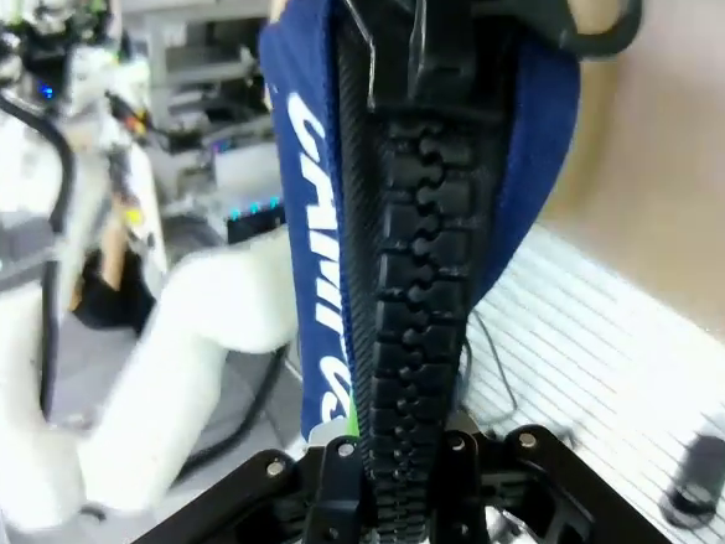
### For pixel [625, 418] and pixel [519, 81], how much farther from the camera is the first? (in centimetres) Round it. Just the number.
46

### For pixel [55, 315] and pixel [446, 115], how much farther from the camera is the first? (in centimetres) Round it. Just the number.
42

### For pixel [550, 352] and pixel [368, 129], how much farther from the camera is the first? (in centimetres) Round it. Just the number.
54

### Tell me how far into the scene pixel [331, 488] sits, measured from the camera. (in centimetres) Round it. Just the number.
10

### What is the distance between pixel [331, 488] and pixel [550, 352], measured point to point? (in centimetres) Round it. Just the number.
59

